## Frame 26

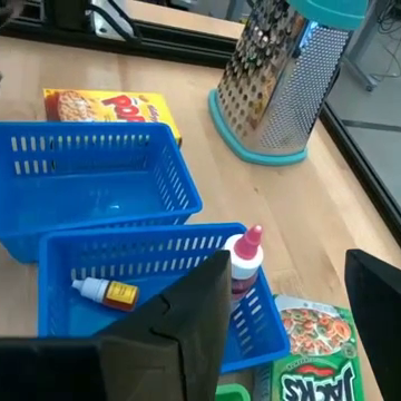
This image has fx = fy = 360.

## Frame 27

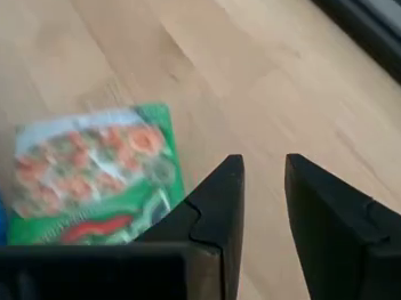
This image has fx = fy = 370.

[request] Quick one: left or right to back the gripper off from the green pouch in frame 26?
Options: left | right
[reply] left
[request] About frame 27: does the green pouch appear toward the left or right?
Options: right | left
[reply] left
